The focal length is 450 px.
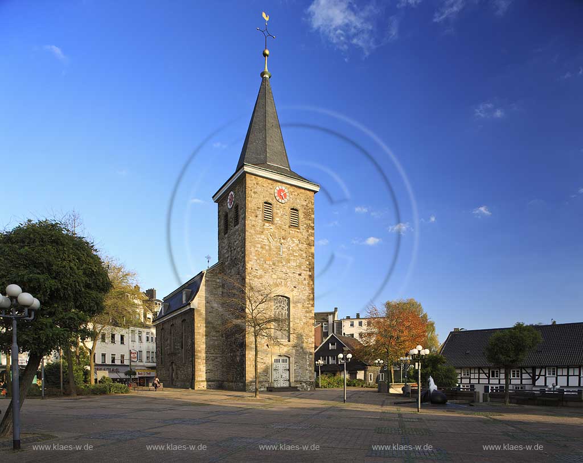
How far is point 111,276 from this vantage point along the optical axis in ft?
119

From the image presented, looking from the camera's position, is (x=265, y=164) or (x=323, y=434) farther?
(x=265, y=164)

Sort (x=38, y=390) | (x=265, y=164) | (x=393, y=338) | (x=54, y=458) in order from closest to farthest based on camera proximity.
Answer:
1. (x=54, y=458)
2. (x=38, y=390)
3. (x=265, y=164)
4. (x=393, y=338)

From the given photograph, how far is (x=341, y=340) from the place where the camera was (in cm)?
7175

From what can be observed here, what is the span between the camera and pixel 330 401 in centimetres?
2922

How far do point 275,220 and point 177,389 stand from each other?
17.8 meters

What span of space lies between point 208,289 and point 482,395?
82.5 ft

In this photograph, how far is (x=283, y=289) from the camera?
39.9 metres

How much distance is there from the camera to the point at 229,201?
4362 cm

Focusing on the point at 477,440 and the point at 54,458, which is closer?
the point at 54,458

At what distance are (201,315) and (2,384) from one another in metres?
20.9

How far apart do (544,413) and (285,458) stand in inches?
728

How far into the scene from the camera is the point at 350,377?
6569 centimetres

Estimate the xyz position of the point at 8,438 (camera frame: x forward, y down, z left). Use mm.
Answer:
(13305, 6063, 8298)

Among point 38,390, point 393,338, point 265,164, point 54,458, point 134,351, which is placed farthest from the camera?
point 134,351

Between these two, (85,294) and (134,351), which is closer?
(85,294)

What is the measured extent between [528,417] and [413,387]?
18890 millimetres

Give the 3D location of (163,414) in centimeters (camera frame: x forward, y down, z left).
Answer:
(2039, 824, 574)

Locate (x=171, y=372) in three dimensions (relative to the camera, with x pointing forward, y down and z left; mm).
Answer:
(49656, 15469, 13103)

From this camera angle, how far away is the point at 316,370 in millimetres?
74188

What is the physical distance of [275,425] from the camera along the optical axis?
16.6 m

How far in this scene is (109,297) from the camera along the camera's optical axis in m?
35.2

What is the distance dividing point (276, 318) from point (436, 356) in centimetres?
1276
